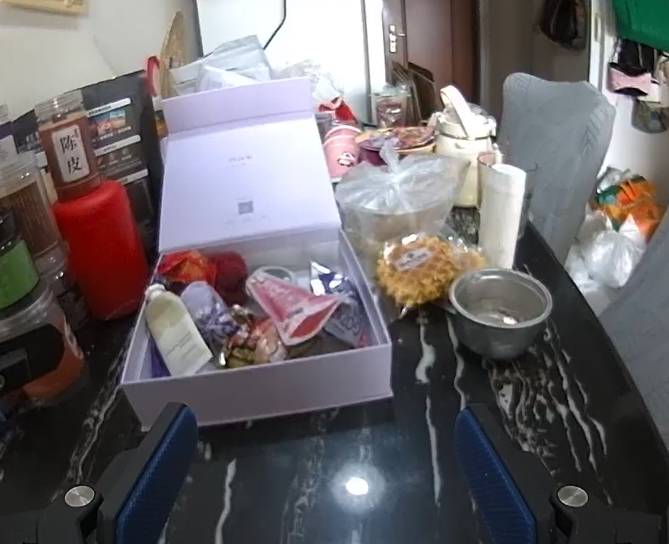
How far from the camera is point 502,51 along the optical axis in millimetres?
3004

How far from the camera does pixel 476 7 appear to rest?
315.0 cm

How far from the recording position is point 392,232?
1.587 ft

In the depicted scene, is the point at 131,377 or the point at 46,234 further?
the point at 46,234

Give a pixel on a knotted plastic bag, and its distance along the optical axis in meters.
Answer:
(397, 193), 0.481 meters

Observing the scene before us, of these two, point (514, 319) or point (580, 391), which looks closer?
point (580, 391)

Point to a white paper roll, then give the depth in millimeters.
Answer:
(503,214), 463 millimeters

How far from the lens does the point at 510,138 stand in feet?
3.00

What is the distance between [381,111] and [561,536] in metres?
0.96

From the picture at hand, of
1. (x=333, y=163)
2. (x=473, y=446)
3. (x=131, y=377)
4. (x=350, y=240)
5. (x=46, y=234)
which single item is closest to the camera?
(x=473, y=446)

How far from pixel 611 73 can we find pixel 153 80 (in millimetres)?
1832

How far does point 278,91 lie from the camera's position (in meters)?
0.58

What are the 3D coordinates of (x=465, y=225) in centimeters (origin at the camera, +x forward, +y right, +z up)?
(61.8, 19.7, 7.1)

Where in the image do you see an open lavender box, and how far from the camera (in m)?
(260, 381), 0.319 m

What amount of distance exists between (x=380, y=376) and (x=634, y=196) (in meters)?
2.00

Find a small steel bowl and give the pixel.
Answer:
[501,315]

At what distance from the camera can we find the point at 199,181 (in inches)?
21.16

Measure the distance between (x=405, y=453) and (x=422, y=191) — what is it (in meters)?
0.30

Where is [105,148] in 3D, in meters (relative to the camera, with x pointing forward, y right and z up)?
(0.486, -0.298, 0.165)

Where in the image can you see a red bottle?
(100,249)

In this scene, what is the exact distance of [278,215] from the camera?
51.0 cm

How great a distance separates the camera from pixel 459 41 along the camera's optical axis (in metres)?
3.43
